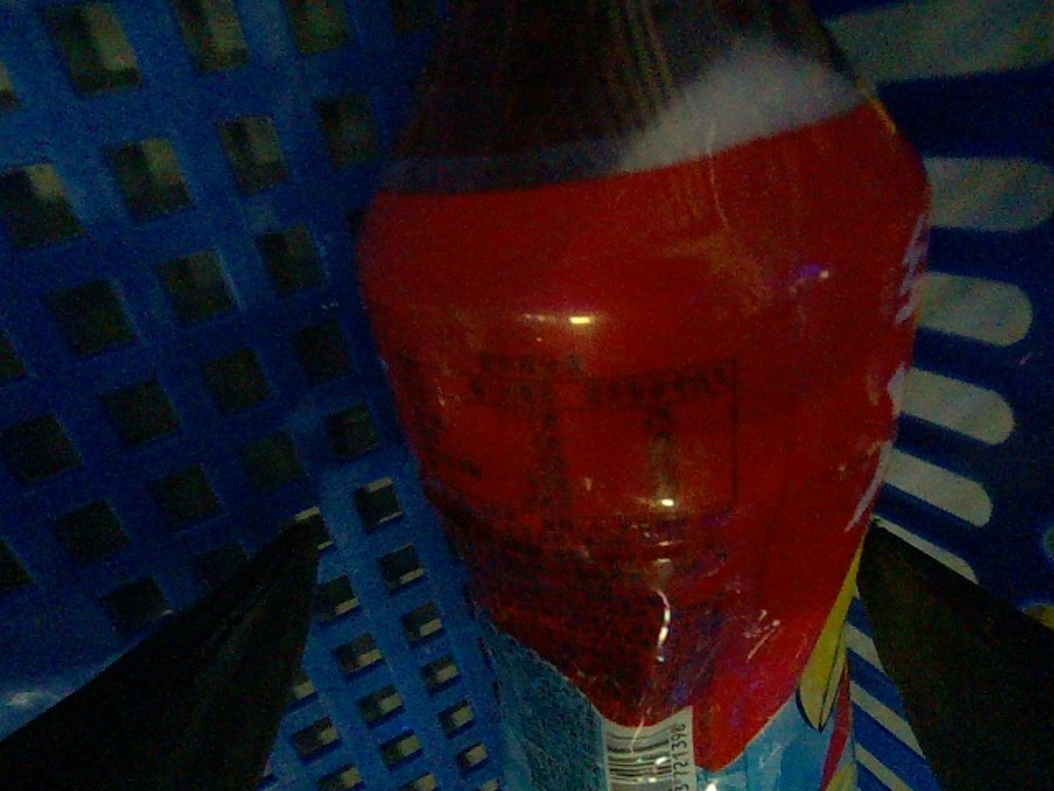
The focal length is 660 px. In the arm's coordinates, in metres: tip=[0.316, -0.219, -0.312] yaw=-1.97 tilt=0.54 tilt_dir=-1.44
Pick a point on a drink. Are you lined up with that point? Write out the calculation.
Drink: pixel (641, 411)
Going straight down, the gripper lands at: (579, 550)
Error right in the image ≈ -0.013 m (measured parallel to the ground, though from here the point appears right of the landing spot)
Error up in the image ≈ 0.031 m
Image right, in the arm's axes = (cos(yaw), sin(yaw)) = (cos(-1.97), sin(-1.97)) = (-0.389, -0.921)
Image up, in the arm's axes = (-sin(yaw), cos(yaw)) = (0.921, -0.389)
Move = error right × image right + error up × image up = -0.013 × (-0.389, -0.921) + 0.031 × (0.921, -0.389) = (0.034, 0.000) m
New position = tip + move = (0.316, -0.219) + (0.034, 0.000) = (0.350, -0.219) m
Distance to move = √(0.034² + 0.000²) = 0.034 m
Lined up (within 0.02 m)? 0.034 ≥ 0.02, so no
